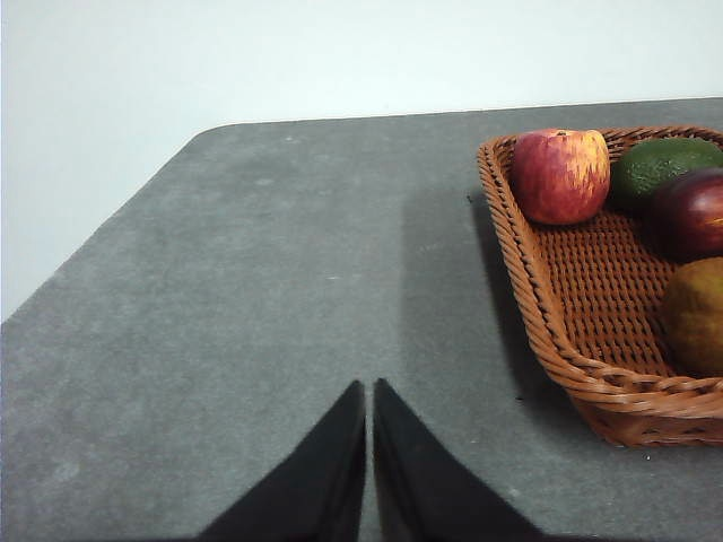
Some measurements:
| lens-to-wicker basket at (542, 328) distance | 0.222 m |
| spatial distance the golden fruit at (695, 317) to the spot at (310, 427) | 0.194 m |
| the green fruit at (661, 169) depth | 0.365 m |
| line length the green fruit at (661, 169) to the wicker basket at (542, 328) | 0.216 m |
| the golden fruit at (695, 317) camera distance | 0.243 m |
